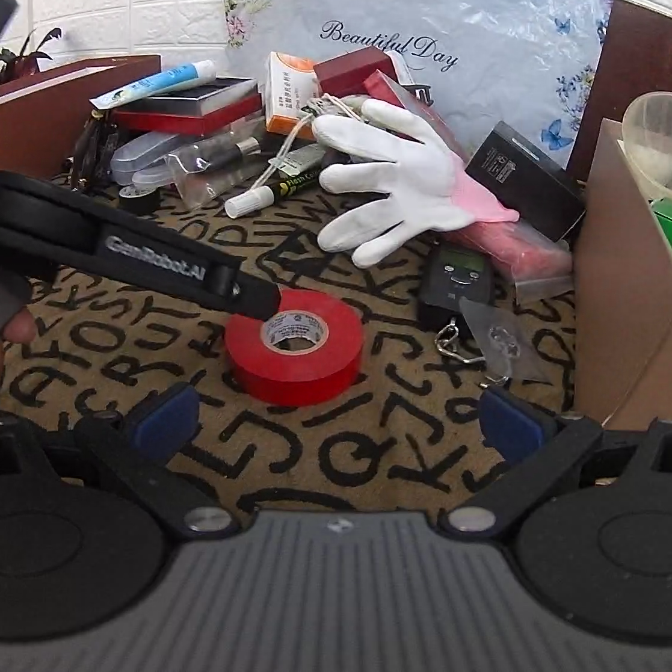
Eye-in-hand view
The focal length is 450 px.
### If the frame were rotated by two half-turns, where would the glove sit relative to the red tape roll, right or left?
right

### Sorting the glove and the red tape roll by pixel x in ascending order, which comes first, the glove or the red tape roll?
the red tape roll

